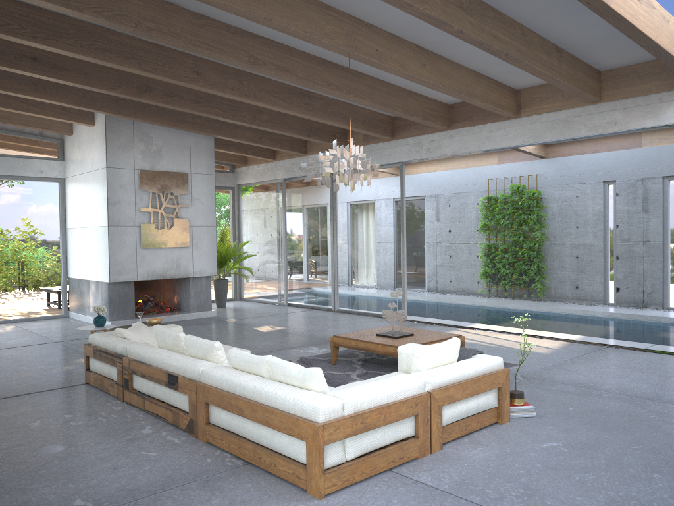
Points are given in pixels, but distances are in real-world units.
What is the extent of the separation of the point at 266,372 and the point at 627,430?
2710mm

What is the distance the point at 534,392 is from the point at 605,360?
180 cm

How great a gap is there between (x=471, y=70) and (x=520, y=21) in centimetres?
148

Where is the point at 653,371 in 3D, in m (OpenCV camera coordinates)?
(3.32, 1.25, 6.14)

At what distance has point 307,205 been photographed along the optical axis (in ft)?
39.6

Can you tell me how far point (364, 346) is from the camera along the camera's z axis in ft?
20.5

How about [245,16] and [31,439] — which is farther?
[245,16]

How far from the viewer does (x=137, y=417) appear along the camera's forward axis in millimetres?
4847

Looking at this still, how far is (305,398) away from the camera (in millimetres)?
3440

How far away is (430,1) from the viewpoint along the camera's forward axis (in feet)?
16.7

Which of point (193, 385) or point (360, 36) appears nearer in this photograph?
point (193, 385)

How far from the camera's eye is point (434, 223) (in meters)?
14.8

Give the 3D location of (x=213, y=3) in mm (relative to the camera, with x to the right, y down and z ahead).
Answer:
(-1076, -2172, 5089)

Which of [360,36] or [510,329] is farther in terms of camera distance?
[510,329]

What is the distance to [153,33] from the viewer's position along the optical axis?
587 cm

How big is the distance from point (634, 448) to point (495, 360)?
42.5 inches

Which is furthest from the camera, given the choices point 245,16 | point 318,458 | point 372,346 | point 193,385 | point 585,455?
point 372,346

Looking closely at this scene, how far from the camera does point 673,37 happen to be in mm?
5808

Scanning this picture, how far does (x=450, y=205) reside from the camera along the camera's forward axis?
569 inches

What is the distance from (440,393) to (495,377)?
2.20 feet

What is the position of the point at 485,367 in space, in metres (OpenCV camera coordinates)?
(1.12, 0.86, 4.40)

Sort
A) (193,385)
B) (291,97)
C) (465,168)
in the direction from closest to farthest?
(193,385)
(291,97)
(465,168)

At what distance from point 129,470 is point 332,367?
3097 millimetres
